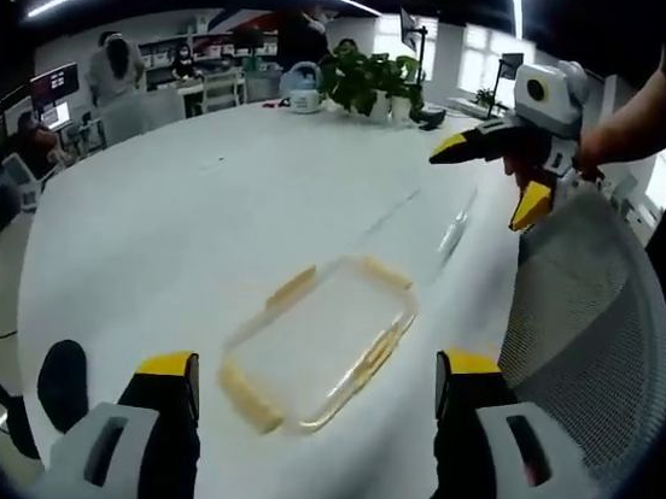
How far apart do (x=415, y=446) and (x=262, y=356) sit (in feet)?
0.48

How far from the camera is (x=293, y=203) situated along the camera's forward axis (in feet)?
1.26

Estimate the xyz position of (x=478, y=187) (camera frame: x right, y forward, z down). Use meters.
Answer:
(0.332, 0.503, -0.137)

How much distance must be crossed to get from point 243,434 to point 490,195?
23.18 inches

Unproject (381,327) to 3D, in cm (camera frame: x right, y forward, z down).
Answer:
(4.6, 23.1, 7.3)

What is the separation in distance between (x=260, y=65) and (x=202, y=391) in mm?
4942

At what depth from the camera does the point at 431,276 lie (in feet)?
0.94

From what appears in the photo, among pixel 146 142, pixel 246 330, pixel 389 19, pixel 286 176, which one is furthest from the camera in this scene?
pixel 389 19

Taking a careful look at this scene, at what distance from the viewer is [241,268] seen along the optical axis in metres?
0.27

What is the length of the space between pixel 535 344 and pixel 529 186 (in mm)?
169

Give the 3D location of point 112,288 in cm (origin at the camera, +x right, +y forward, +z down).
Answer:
(-26.7, 22.2, 5.3)

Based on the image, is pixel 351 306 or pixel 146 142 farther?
pixel 146 142

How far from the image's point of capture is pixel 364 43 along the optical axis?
14.351 feet

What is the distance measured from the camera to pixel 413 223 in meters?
0.37

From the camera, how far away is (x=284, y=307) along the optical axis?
0.24 meters

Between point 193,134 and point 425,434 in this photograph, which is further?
point 193,134

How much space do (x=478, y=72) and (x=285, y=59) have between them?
4.46m

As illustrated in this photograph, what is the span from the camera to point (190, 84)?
2411 mm

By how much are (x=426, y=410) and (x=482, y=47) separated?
19.355ft

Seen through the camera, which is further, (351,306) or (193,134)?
(193,134)

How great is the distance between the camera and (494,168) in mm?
629

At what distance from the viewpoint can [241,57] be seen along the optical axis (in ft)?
12.13

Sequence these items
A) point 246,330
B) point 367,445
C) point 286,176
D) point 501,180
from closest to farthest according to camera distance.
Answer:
point 367,445 < point 246,330 < point 286,176 < point 501,180
